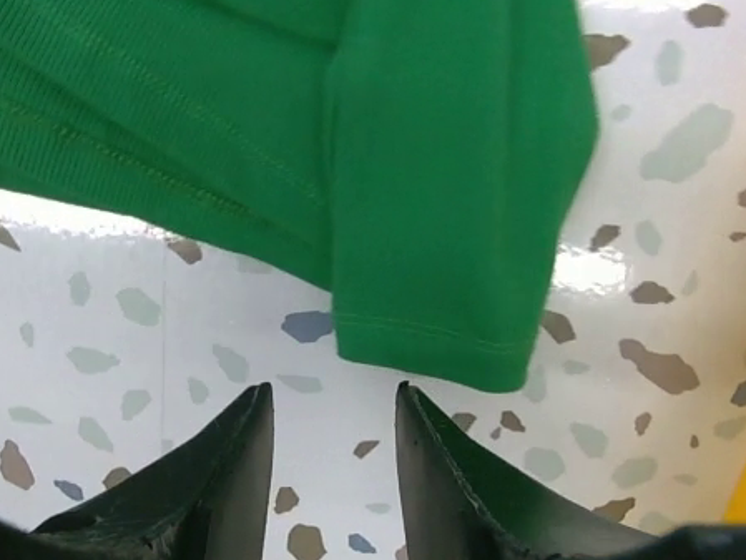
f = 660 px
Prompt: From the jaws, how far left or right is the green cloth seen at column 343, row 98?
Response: Right 2 mm.

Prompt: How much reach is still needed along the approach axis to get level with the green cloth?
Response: 69 mm.

